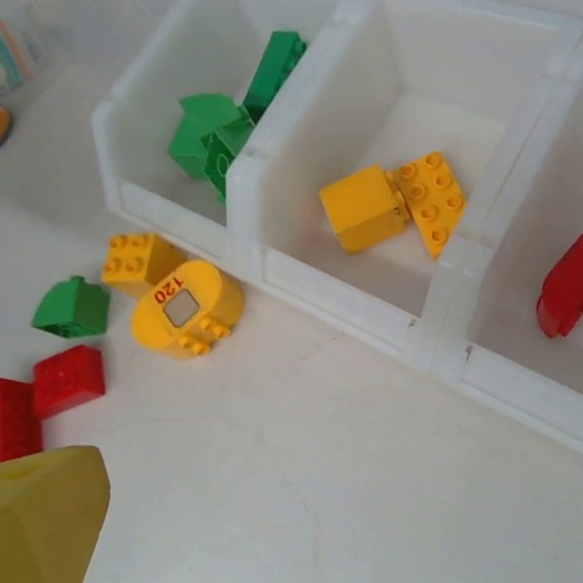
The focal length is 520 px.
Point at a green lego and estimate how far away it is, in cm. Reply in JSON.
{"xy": [73, 309], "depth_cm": 31.9}
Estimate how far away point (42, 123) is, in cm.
43.8
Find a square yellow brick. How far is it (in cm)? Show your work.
Pixel: (365, 207)
Endpoints: (331, 224), (400, 192)
Apparent size = sqrt((400 - 331)^2 + (224 - 192)^2) = 76 px
Actual size ≈ 4.3 cm
Depth = focal length * actual size / apparent size = 520 * 4.3 / 76 = 29.4 cm
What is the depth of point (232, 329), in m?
0.323
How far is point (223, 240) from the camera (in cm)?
29.6
